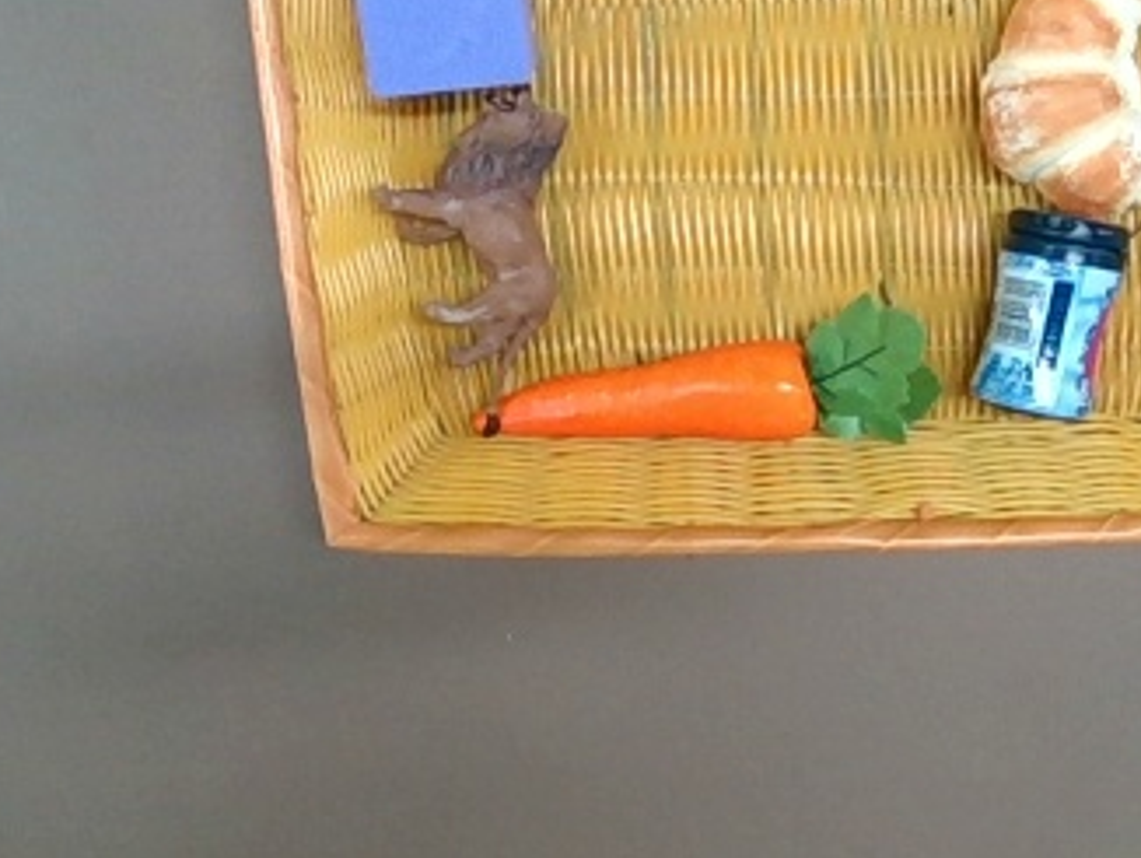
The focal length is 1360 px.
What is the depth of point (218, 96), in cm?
56.3
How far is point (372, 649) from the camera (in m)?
0.607
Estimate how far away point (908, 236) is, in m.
0.562
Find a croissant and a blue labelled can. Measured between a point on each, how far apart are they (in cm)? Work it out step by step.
Croissant: pixel (1072, 127), depth ≈ 50.8 cm
Blue labelled can: pixel (1058, 264), depth ≈ 52.1 cm
Difference across the image ≈ 5.0 cm
Depth difference = 52.1 − 50.8 = 1.3 cm
Distance = √(difference across the image² + depth difference²) = √(5.0² + 1.3²) = 5.2 cm
